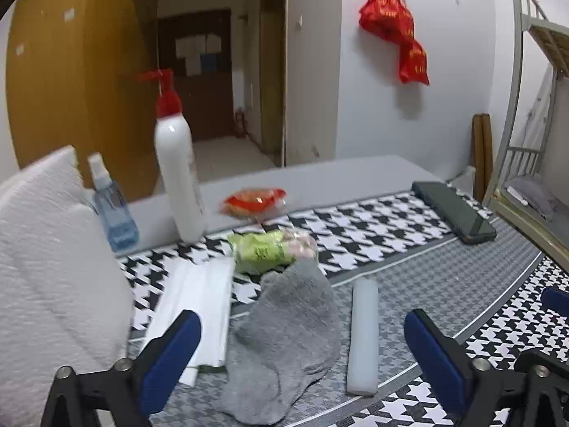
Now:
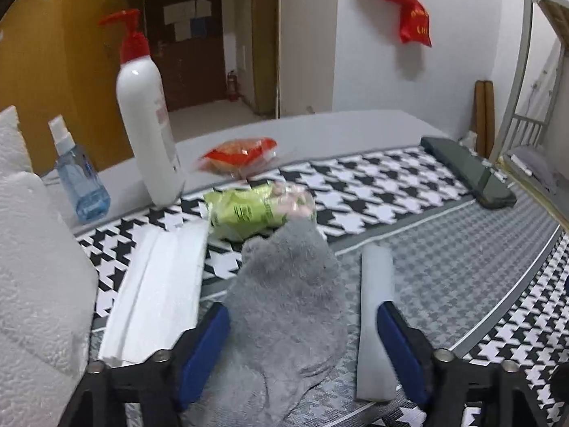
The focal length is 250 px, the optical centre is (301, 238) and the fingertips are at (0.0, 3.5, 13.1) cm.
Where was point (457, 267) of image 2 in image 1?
[434, 295]
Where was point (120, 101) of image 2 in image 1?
[158, 153]
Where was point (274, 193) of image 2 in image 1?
[285, 237]
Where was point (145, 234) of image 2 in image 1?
[177, 266]
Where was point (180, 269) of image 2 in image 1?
[211, 294]
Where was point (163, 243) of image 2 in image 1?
[194, 274]
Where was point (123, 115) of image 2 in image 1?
[160, 164]
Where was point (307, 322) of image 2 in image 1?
[310, 334]
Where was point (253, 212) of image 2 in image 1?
[269, 252]
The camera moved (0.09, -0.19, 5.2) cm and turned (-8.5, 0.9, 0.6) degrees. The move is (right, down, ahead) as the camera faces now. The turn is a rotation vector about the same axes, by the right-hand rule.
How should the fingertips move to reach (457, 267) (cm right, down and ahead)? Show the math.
Match in image 1: (434, 295)
Lens distortion: too large to triangulate
Estimated depth ~ 17.5 cm
Right of the camera ~ 12.8 cm
Down from the camera ~ 2.4 cm
Offset = (right, down, depth) - fingertips = (12.8, 2.4, 17.5) - (0.0, 3.5, 13.1) = (12.8, -1.1, 4.4) cm
Between the fingers? no
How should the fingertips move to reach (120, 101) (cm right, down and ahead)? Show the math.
Match in image 1: (158, 153)
Lens distortion: too large to triangulate
Estimated depth ~ 14.1 cm
Right of the camera ~ -14.9 cm
Down from the camera ~ -11.3 cm
Offset = (right, down, depth) - fingertips = (-14.9, -11.3, 14.1) - (0.0, 3.5, 13.1) = (-14.9, -14.8, 1.0) cm
Between the fingers? no
